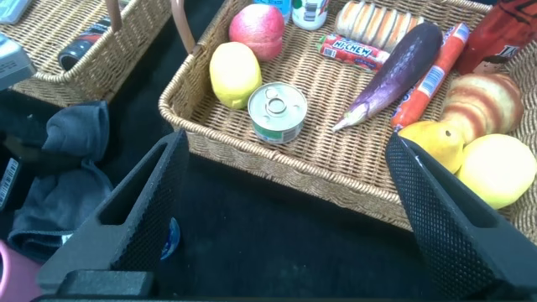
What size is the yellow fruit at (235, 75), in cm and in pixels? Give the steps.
True size ≈ 7.8 cm
Edges: (235, 42), (235, 108)
Size in the image = 108 - 42 = 66 px
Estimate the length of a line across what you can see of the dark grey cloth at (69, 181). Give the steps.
True size ≈ 18.0 cm
Edges: (42, 261), (98, 102)
Size in the image = √((98 - 42)² + (261 - 102)²) = 169 px
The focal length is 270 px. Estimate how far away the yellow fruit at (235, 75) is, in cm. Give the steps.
Depth = focal length × true size / size in the image = 270 × 7.8 / 66 = 31.9 cm
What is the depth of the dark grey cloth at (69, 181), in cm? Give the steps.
Depth = focal length × true size / size in the image = 270 × 18.0 / 169 = 28.8 cm
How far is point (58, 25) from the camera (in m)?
0.407
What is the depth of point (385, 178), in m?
0.314
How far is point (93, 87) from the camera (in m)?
0.329
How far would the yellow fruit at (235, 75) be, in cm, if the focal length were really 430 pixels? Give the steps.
Depth = focal length × true size / size in the image = 430 × 7.8 / 66 = 50.8 cm
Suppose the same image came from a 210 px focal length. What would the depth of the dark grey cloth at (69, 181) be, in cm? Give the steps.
Depth = focal length × true size / size in the image = 210 × 18.0 / 169 = 22.4 cm
